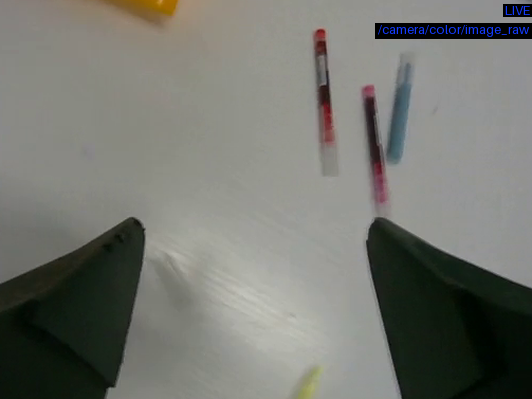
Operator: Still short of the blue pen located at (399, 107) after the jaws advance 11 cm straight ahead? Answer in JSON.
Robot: {"estimate": true}
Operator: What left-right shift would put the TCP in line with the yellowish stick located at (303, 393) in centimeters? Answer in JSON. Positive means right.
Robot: {"right_cm": 3.3}
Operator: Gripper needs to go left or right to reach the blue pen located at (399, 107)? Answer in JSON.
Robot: {"estimate": "right"}
